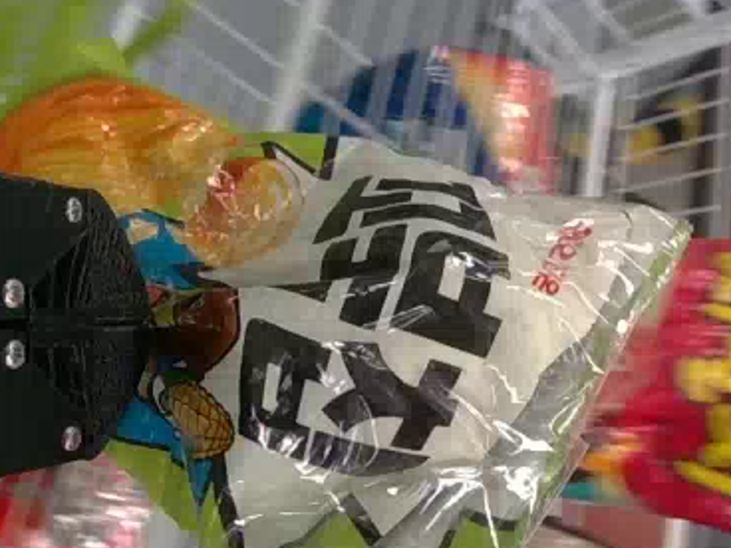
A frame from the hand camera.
Which has the lower depth value, the point at (x=22, y=336) or the point at (x=579, y=102)? Return JSON.
Answer: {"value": "point at (x=22, y=336)"}
What's the range from the camera to the point at (x=545, y=177)? Report lengths in cm. Return JSON.
Answer: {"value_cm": 53.9}
If I'm looking through this camera, how far away is the point at (x=722, y=249)? Report lengths in cm. Return JSON.
Answer: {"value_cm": 39.2}
Is the point at (x=102, y=296) set back farther from the camera than the point at (x=541, y=122)? Return JSON.
Answer: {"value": false}
Could you work out the distance between the point at (x=722, y=249) and the point at (x=378, y=74)? Report lengths in cm. Return JSON.
Answer: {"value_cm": 26.2}
